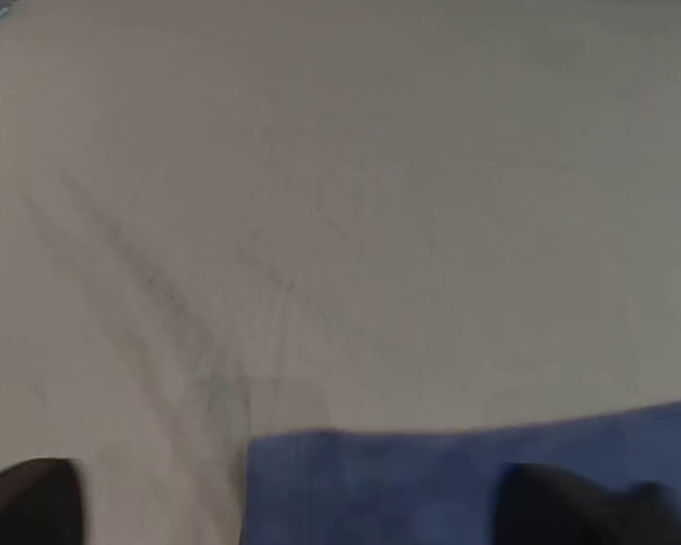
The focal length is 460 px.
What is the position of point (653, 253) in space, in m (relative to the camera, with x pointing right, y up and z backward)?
(0.154, 0.008, -0.195)

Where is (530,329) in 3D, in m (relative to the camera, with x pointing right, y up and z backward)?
(0.074, -0.022, -0.170)

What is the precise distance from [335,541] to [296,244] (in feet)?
0.400

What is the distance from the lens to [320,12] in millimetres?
396

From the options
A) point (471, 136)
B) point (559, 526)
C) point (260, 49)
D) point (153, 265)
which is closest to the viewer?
point (559, 526)

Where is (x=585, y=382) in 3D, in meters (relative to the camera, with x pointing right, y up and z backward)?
(0.091, -0.041, -0.154)

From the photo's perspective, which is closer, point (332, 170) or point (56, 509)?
point (56, 509)

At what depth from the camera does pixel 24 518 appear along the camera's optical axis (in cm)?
6.3

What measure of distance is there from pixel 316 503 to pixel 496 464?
0.190ft

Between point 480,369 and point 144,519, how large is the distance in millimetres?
125

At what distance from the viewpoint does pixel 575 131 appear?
260 mm

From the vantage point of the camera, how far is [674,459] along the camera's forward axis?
0.130 meters

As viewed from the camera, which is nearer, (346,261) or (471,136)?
(346,261)

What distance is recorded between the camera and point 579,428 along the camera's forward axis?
0.142 metres

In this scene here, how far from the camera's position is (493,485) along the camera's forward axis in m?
0.132

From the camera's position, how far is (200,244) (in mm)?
201

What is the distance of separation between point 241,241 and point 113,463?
4.27 inches

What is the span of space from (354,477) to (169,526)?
0.060m

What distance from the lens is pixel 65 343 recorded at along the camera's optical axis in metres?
0.165

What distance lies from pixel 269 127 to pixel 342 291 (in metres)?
0.130

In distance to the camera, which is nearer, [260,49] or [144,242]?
[144,242]

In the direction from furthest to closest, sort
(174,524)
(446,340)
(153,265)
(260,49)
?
(260,49)
(153,265)
(446,340)
(174,524)

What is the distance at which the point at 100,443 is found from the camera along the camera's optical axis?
0.140 m
